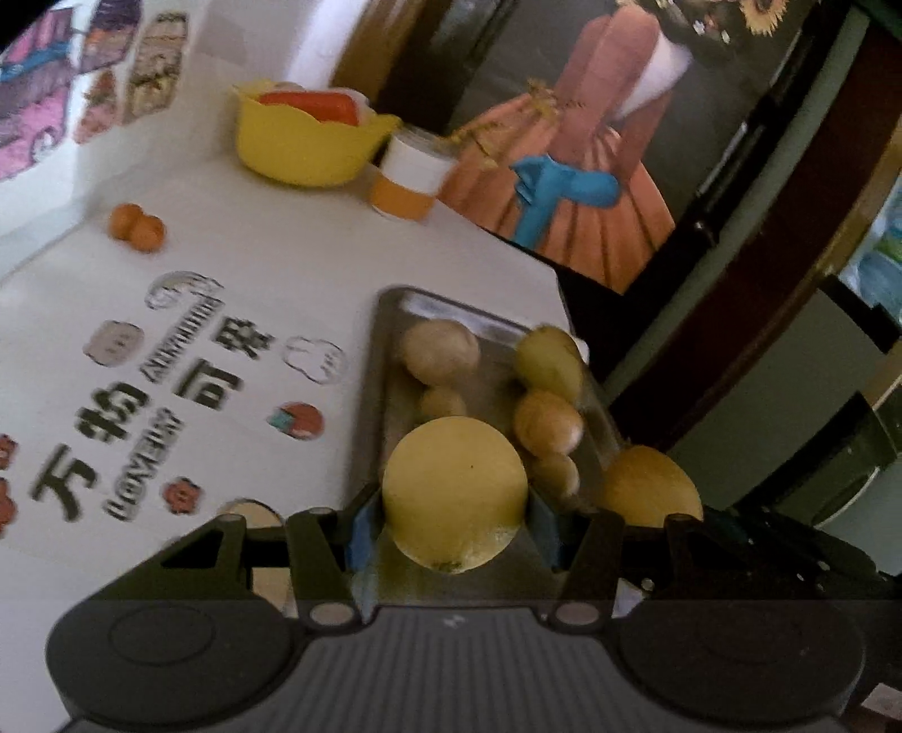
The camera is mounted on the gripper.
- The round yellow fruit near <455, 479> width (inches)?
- A gripper closing on the round yellow fruit near <455, 479> needs an opening of about 1.9 in.
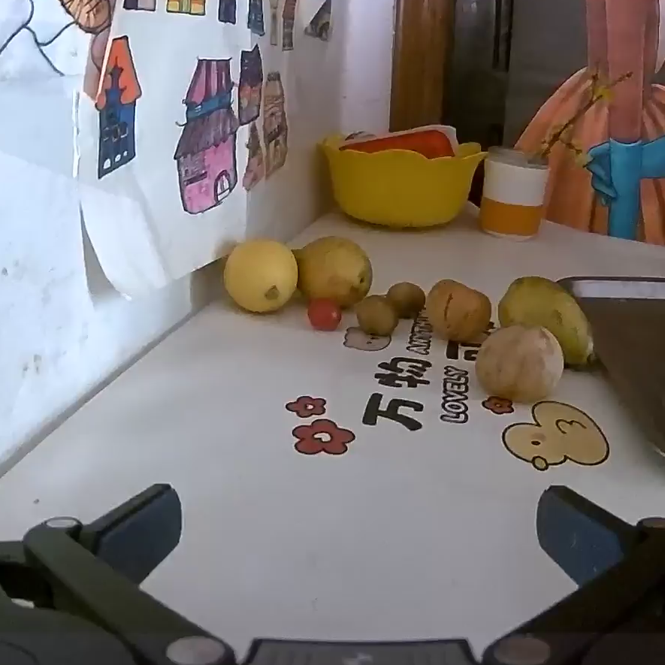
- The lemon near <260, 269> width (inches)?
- A gripper closing on the lemon near <260, 269> needs an opening of about 2.1 in.
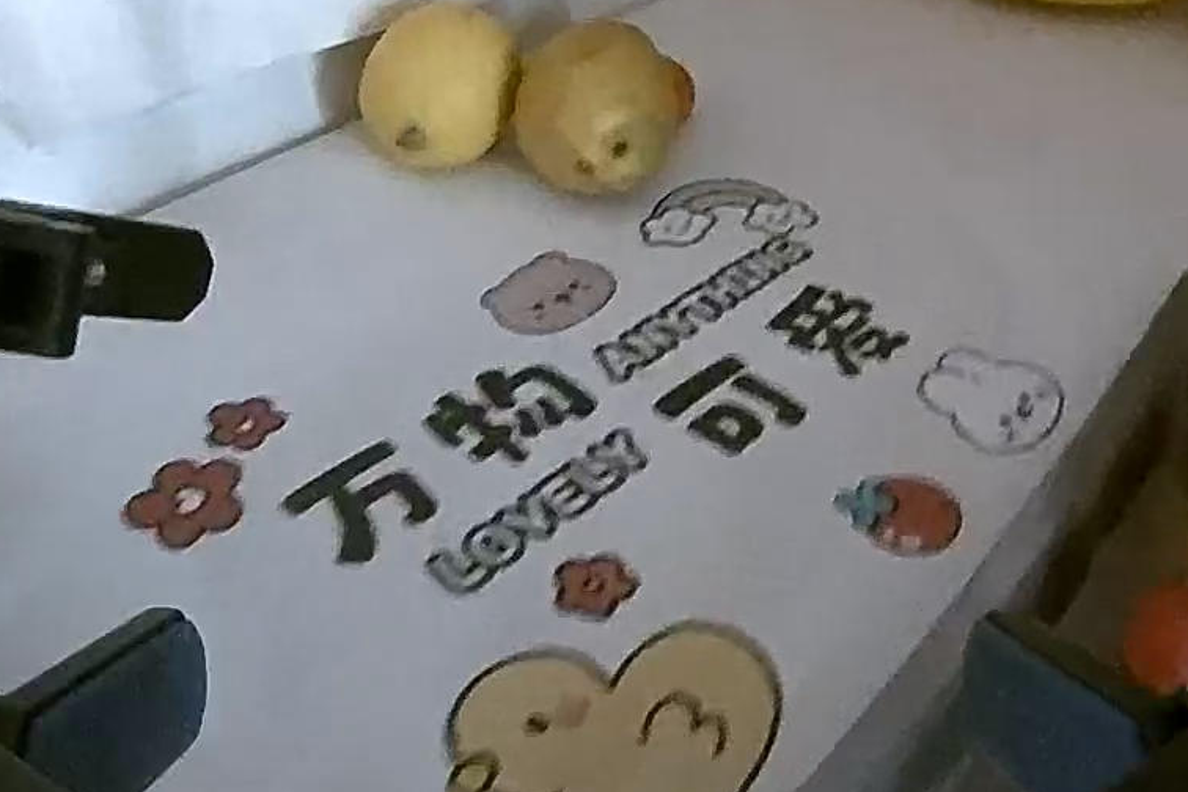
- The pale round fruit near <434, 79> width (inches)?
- A gripper closing on the pale round fruit near <434, 79> needs an opening of about 2.0 in.
